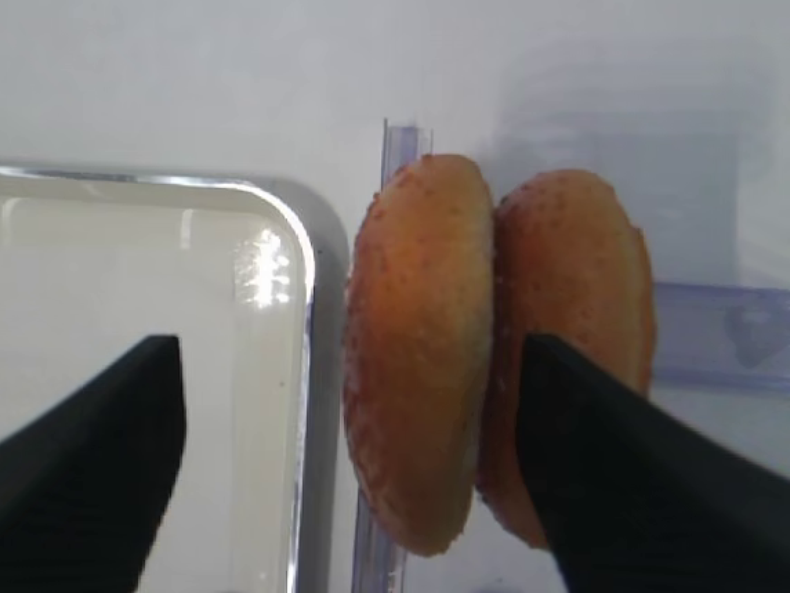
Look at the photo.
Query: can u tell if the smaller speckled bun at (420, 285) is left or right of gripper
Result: right
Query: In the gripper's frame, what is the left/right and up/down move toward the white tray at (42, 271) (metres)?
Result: left 0.114 m; down 0.036 m
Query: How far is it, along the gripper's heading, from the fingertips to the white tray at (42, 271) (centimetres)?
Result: 12.7 cm
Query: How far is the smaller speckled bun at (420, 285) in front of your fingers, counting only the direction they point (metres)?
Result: 0.010 m
